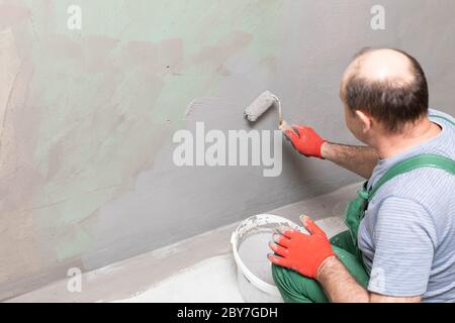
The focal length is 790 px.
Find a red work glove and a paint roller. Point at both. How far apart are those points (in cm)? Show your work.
Red work glove: at (301, 249), depth ~ 250.5 cm
Paint roller: at (264, 107), depth ~ 291.0 cm
Difference in the image plane ~ 48.9 cm
Depth difference = 291.0 - 250.5 = 40.5 cm
Straight-line distance = sqrt(difference in the image plane**2 + depth difference**2) = sqrt(48.9**2 + 40.5**2) = 63.5 cm
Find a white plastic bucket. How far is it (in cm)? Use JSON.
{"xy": [257, 257], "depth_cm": 294.8}
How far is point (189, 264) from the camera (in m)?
3.041
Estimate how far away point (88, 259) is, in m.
2.928
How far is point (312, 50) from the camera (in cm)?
293.9
